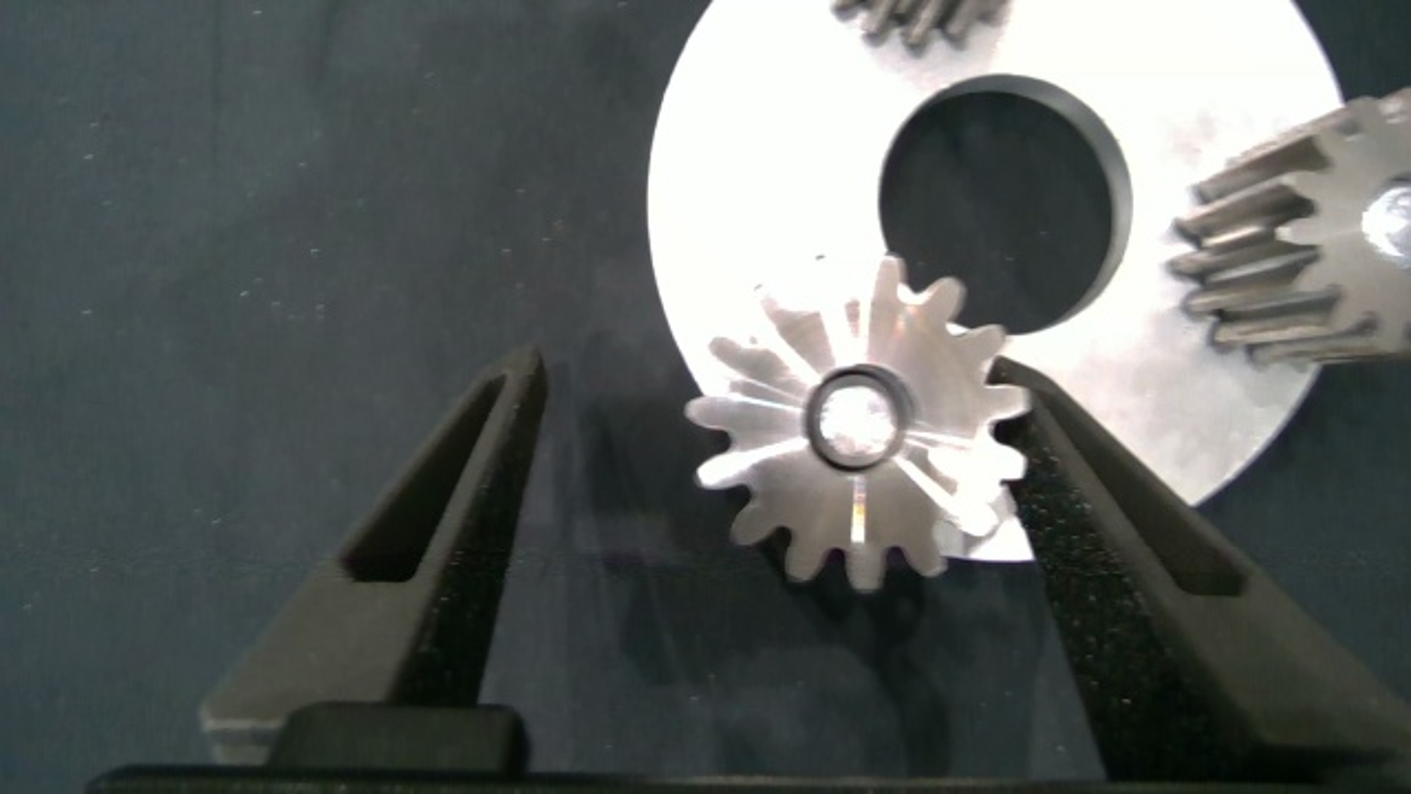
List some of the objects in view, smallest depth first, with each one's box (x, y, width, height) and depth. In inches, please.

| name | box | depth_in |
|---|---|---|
| silver metal gear | [686, 256, 344, 335] | 4.0 |
| silver metal gear | [1171, 88, 240, 274] | 4.6 |

